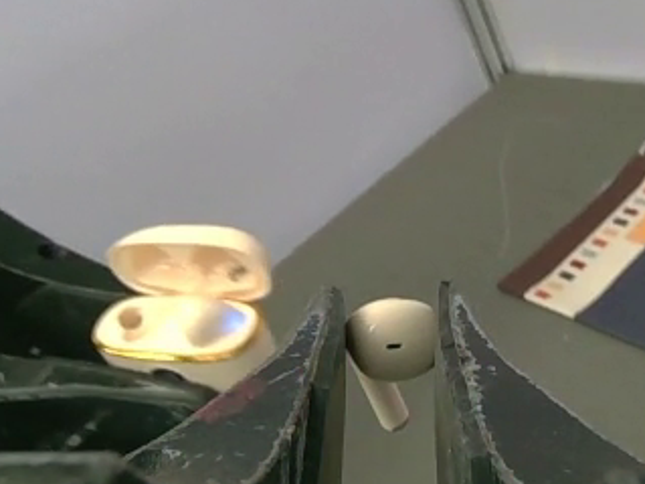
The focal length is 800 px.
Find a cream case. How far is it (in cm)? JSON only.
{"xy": [189, 325], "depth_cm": 22.3}
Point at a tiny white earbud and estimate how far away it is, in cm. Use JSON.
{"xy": [391, 331], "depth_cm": 14.5}
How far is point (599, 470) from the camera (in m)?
0.073
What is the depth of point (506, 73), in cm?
100.7
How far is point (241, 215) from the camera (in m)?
0.837
